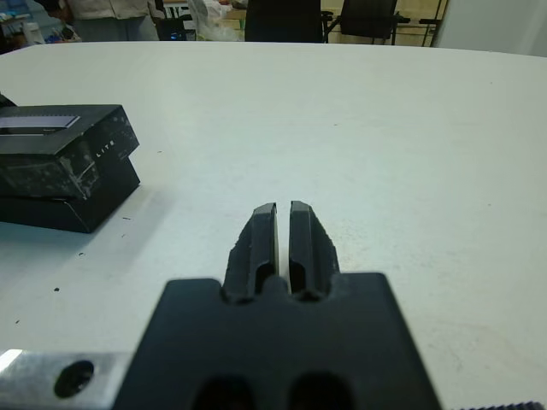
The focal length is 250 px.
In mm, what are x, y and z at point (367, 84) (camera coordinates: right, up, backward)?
(110, 174, -325)

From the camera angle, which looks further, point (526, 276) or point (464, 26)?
point (464, 26)

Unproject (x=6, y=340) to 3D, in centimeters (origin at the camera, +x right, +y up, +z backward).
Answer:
(-10.5, -4.6, -9.2)

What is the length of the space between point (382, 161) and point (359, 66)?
0.959ft

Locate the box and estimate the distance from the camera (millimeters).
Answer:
(72, 201), 123 millimeters

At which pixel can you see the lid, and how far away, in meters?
(63, 140), 0.114 meters

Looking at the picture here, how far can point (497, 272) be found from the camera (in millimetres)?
111

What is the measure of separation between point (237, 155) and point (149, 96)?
19.5 cm

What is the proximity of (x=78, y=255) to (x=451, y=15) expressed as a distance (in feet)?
8.068

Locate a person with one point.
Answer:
(102, 22)

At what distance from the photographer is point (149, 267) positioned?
0.116m

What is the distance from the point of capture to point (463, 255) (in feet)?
0.390

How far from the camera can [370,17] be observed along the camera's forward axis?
1712mm

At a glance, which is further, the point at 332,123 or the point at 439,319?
the point at 332,123

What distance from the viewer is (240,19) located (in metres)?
2.027

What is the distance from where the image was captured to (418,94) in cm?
29.3

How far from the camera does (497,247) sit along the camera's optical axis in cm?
12.2

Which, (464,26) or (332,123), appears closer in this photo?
(332,123)

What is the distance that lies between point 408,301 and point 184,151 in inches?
7.16

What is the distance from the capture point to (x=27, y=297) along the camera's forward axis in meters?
0.105
